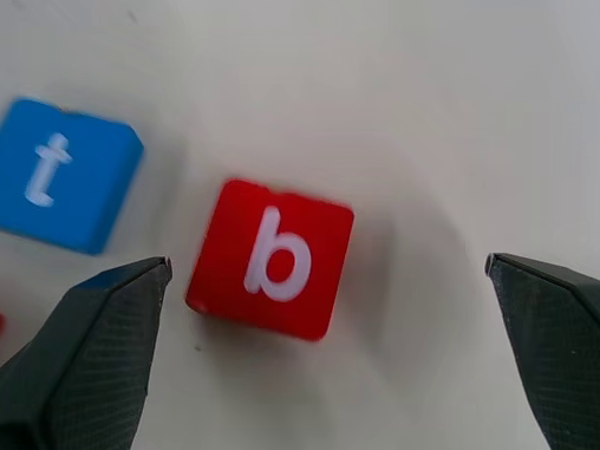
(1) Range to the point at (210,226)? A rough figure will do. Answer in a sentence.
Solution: Along the camera's viewing axis, the point at (210,226) is 11cm out.
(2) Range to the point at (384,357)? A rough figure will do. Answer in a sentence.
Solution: Along the camera's viewing axis, the point at (384,357) is 11cm out.
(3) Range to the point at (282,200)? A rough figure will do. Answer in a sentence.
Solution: Along the camera's viewing axis, the point at (282,200) is 11cm out.
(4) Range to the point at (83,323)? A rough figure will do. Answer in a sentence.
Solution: Along the camera's viewing axis, the point at (83,323) is 7cm out.
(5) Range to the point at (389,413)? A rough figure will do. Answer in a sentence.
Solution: Along the camera's viewing axis, the point at (389,413) is 11cm out.
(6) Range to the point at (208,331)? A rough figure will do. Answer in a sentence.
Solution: Along the camera's viewing axis, the point at (208,331) is 11cm out.
